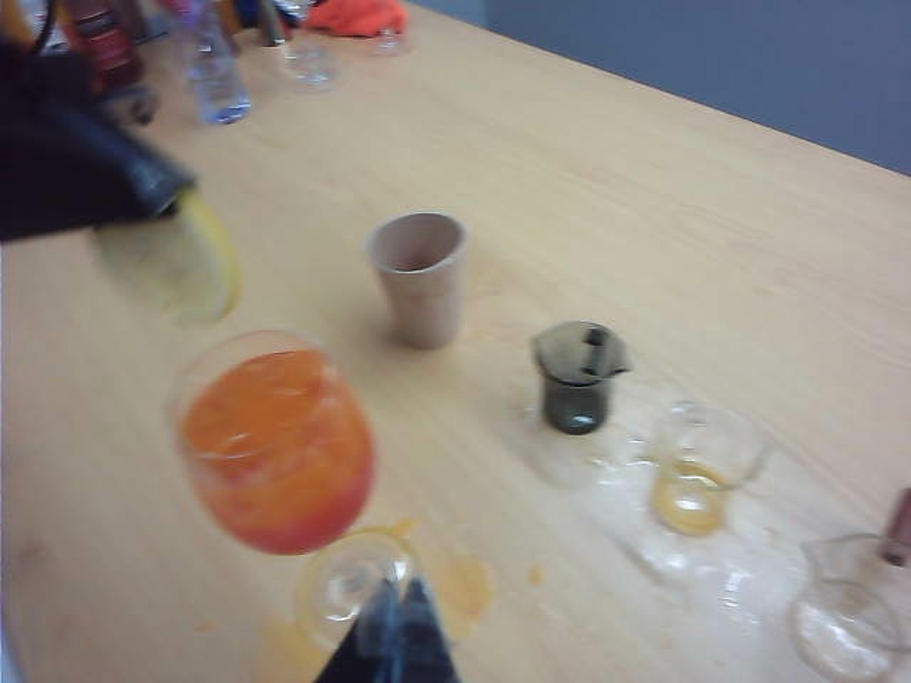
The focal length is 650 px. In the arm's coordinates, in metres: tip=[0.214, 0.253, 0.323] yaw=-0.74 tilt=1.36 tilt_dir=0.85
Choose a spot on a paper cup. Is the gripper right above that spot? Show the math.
Paper cup: pixel (417, 279)
Spot straight below the gripper: below the picture
Gap right in the picture: about -0.048 m
Gap up in the picture: about 0.325 m
Picture right, in the arm's axes = (cos(yaw), sin(yaw)) = (cos(-0.74), sin(-0.74)) = (0.738, -0.674)
Picture up, in the arm's axes = (-sin(yaw), cos(yaw)) = (0.674, 0.738)
Move = gap right * picture right + gap up * picture up = -0.048 * (0.738, -0.674) + 0.325 * (0.674, 0.738) = (0.184, 0.272) m
Target = tip + move = (0.214, 0.253) + (0.184, 0.272) = (0.398, 0.525) m
Distance to move = sqrt(0.184^2 + 0.272^2) = 0.328 m
Lined up (within 0.02 m)? 0.328 >= 0.02, so no
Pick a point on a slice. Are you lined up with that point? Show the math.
Slice: pixel (177, 259)
Spot straight below the gripper: below the picture
Gap right in the picture: about -0.105 m
Gap up in the picture: about 0.151 m
Picture right, in the arm's axes = (cos(yaw), sin(yaw)) = (cos(-0.74), sin(-0.74)) = (0.738, -0.674)
Picture up, in the arm's axes = (-sin(yaw), cos(yaw)) = (0.674, 0.738)
Move = gap right * picture right + gap up * picture up = -0.105 * (0.738, -0.674) + 0.151 * (0.674, 0.738) = (0.024, 0.182) m
Target = tip + move = (0.214, 0.253) + (0.024, 0.182) = (0.238, 0.435) m
Distance to move = sqrt(0.024^2 + 0.182^2) = 0.184 m
Lined up (within 0.02 m)? 0.184 >= 0.02, so no
